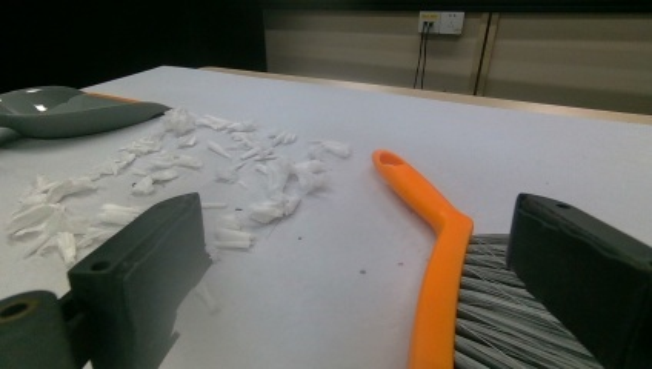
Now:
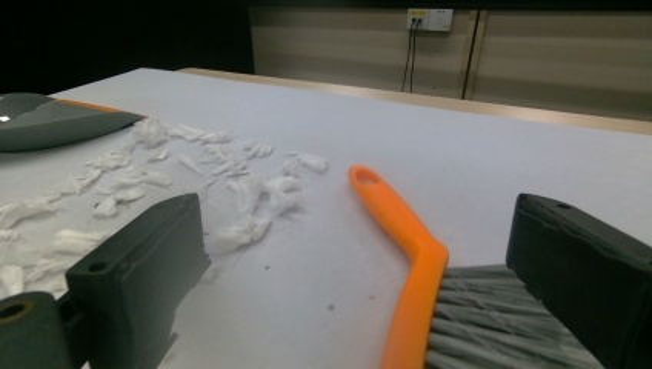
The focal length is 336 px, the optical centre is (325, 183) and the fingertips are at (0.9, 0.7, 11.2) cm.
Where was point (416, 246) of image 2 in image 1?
[442, 219]
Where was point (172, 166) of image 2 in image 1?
[202, 152]
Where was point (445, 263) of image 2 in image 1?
[471, 232]
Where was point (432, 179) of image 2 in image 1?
[452, 163]
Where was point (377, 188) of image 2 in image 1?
[401, 169]
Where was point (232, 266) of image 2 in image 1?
[267, 237]
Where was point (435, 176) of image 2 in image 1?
[455, 161]
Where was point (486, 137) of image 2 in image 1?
[502, 127]
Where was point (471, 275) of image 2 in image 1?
[496, 242]
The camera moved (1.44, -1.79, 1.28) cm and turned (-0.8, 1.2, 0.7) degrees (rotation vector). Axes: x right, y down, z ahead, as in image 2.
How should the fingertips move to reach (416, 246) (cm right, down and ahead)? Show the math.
Same point in image 1: (442, 219)
Lens distortion: small
Without the rotation = (442, 219) rotated by (0.8, -1.2, -0.7) degrees = (434, 213)
Disparity in y = 213 − 246 = -33 px
Pixels from centre = 213 − 183 = 30 px
Depth = (focal length × move down − pixels from centre × move ahead) ÷ disparity = (336 × (-1.79) − 30 × 1.28) ÷ (-33) = (-601.44 − 38.4) ÷ (-33) = -639.84 ÷ (-33) = 19.4 cm
Right of the camera = (x − centre x) × depth ÷ focal length = (416 − 325) × 19.4 ÷ 336 = 5.3 cm
Down from the camera = (y − centre y) × depth ÷ focal length = (246 − 183) × 19.4 ÷ 336 = 3.6 cm
From the fingertips = (right, down, depth) − fingertips = (5.3, 3.6, 19.4) − (0.9, 0.7, 11.2) = (4.4, 2.9, 8.2) cm
Would the fingertips close on that exact spot? no
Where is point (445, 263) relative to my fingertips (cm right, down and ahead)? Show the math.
Same point in image 1: (471, 232)
Lens distortion: small
Without the rotation = (471, 232) rotated by (0.8, -1.2, -0.7) degrees = (463, 225)
Disparity in y = 225 − 263 = -38 px
Pixels from centre = 225 − 183 = 42 px
Depth = (focal length × move down − pixels from centre × move ahead) ÷ disparity = (336 × (-1.79) − 42 × 1.28) ÷ (-38) = (-601.44 − 53.76) ÷ (-38) = -655.2 ÷ (-38) = 17.2 cm
Right of the camera = (x − centre x) × depth ÷ focal length = (445 − 325) × 17.2 ÷ 336 = 6.1 cm
Down from the camera = (y − centre y) × depth ÷ focal length = (263 − 183) × 17.2 ÷ 336 = 4.1 cm
From the fingertips = (right, down, depth) − fingertips = (6.1, 4.1, 17.2) − (0.9, 0.7, 11.2) = (5.2, 3.4, 6.0) cm
Would the fingertips close on that exact spot? no
